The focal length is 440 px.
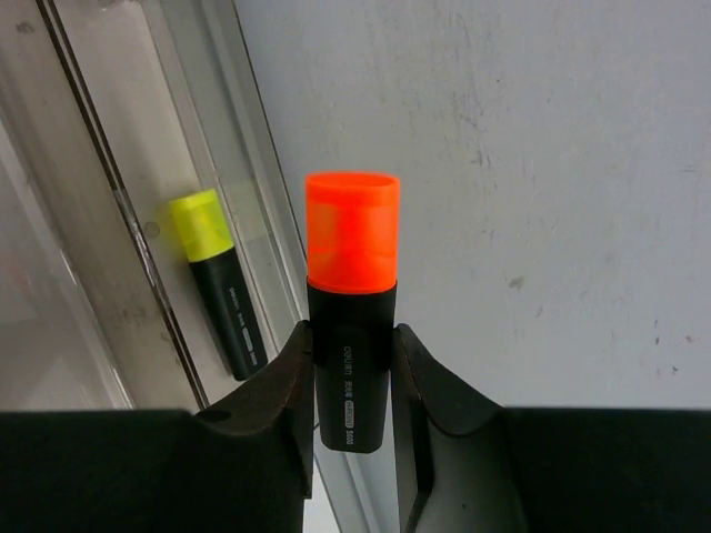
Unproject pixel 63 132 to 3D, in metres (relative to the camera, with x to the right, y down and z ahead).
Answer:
(-0.125, -0.058, 0.180)

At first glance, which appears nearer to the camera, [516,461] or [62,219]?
[516,461]

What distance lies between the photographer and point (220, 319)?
228 mm

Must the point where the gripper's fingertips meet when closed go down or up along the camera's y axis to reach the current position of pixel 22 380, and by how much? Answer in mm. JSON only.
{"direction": "down", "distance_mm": 21}

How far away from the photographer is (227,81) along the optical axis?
0.268 meters

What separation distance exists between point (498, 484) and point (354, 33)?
0.884ft

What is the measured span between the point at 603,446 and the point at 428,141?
245 millimetres

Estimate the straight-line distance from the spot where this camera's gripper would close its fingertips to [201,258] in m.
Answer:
0.108

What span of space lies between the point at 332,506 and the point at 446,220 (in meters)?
0.224

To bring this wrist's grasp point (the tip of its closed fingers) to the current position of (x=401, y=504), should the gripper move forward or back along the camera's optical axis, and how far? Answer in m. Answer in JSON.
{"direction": "back", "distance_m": 0.044}

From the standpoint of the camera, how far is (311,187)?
119 millimetres

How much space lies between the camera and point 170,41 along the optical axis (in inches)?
8.90

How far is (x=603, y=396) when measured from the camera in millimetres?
257

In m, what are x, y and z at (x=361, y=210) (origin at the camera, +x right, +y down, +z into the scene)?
(-0.001, -0.016, 0.116)

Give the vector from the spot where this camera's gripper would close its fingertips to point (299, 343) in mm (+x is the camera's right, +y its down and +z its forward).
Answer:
(-15, -1, -26)

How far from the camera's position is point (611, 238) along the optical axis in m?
0.227

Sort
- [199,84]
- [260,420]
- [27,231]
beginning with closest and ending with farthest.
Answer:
[260,420], [27,231], [199,84]

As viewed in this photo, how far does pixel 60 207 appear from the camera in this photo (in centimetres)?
17.9

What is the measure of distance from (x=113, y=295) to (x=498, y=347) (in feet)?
0.727

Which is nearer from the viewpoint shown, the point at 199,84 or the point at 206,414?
the point at 206,414

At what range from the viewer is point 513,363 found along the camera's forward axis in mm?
281

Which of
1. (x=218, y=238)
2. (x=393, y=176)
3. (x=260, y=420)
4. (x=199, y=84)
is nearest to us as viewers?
(x=260, y=420)

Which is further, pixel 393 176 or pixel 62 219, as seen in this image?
pixel 393 176

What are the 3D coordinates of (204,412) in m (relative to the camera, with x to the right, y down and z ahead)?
(-0.028, 0.025, 0.076)

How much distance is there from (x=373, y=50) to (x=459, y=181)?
3.63 inches

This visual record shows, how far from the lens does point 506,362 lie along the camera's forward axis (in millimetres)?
284

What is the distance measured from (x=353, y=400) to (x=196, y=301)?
0.125 m
